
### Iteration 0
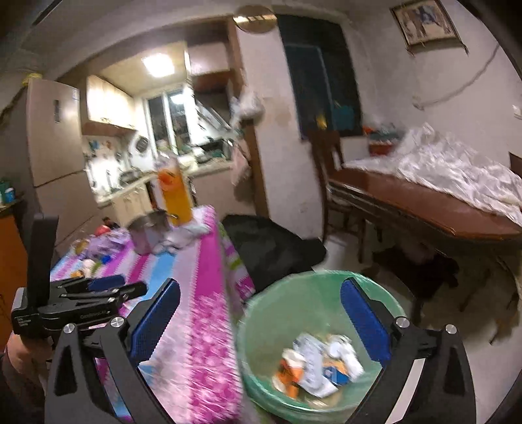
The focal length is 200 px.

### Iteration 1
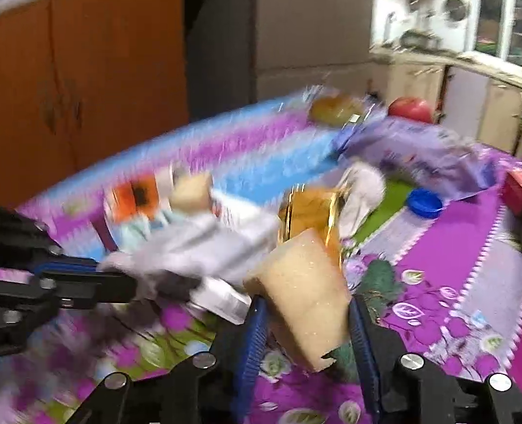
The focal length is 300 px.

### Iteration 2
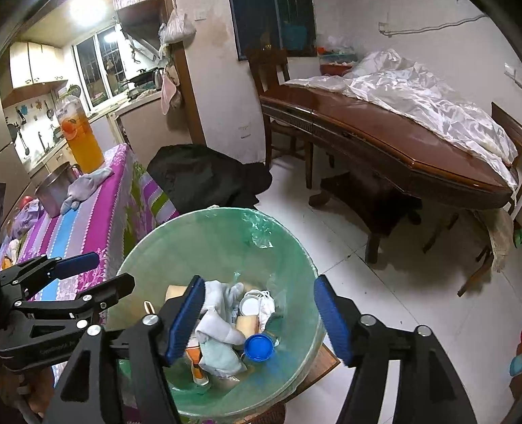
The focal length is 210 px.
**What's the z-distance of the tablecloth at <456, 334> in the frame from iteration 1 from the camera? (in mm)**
~161 mm

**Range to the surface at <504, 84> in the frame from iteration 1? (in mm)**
~1806 mm

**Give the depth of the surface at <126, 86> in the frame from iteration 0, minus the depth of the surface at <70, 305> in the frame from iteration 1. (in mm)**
1860 mm

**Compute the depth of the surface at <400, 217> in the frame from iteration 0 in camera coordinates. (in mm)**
~498 mm

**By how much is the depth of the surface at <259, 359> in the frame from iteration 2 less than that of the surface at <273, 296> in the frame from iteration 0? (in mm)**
102 mm

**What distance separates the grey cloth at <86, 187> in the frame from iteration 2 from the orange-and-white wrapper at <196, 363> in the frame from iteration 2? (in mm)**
~453 mm

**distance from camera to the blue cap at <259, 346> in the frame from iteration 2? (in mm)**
~239 mm

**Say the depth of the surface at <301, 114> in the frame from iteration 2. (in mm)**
~544 mm

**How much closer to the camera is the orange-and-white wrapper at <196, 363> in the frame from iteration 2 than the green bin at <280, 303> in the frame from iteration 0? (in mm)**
135 mm

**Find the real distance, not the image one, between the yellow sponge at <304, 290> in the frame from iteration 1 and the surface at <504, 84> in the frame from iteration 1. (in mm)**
~2908 mm

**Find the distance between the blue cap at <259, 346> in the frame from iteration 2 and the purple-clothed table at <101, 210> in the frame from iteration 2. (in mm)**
~373 mm

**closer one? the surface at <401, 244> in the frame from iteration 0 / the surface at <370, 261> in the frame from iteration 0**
the surface at <401, 244> in the frame from iteration 0

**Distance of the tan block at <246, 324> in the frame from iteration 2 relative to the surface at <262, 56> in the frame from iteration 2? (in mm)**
~1561 mm

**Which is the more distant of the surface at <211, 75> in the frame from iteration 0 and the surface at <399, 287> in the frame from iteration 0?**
the surface at <211, 75> in the frame from iteration 0

